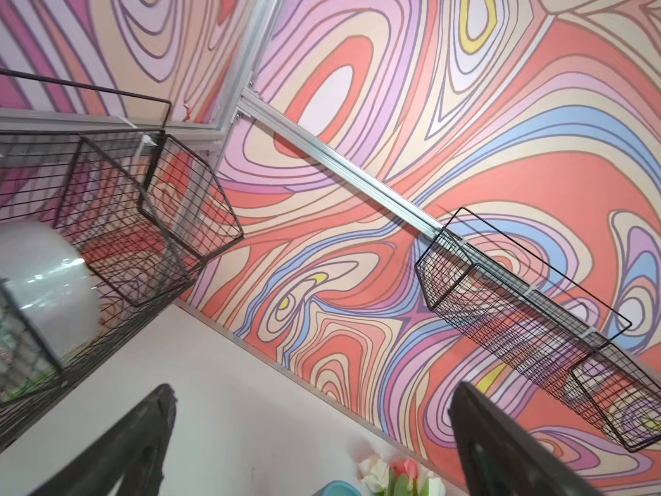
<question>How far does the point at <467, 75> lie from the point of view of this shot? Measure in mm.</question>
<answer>478 millimeters</answer>
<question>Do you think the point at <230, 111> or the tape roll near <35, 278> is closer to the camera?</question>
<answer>the tape roll near <35, 278></answer>
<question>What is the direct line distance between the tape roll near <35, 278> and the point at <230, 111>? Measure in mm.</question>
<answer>417 millimeters</answer>
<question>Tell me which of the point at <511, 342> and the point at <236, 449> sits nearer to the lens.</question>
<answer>the point at <236, 449></answer>
